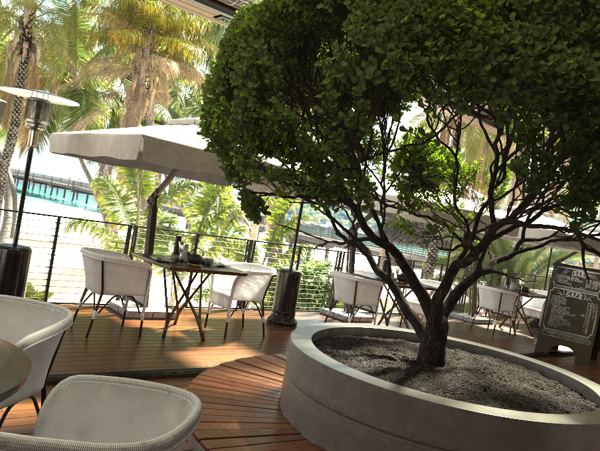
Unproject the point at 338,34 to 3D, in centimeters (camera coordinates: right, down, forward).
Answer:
(16, -79, 242)

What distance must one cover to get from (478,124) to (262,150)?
19.7 feet

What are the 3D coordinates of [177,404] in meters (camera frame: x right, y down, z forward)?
(-0.42, 0.62, 2.06)

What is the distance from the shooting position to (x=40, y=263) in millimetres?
22921

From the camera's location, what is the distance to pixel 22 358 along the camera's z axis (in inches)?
87.8

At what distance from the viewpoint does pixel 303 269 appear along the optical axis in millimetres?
15191

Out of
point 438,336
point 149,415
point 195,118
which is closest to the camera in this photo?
point 149,415

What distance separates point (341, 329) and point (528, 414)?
53.6 inches

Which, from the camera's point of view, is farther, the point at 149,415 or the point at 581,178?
the point at 149,415

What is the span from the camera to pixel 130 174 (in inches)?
521

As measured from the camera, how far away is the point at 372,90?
344cm

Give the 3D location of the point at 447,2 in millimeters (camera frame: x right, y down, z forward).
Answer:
(429, -647, 1697)

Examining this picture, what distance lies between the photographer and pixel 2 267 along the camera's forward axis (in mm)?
5425

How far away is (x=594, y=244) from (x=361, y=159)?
874 centimetres

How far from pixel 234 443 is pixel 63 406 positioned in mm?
660

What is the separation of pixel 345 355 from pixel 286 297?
4703mm

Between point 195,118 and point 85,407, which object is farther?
point 195,118

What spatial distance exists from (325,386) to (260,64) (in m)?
1.33

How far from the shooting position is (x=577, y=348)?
8571mm

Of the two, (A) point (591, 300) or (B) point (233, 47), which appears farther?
(A) point (591, 300)

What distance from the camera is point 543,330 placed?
29.1 ft

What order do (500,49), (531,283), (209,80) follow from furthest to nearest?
(531,283) → (209,80) → (500,49)

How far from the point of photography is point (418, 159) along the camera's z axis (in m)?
3.92
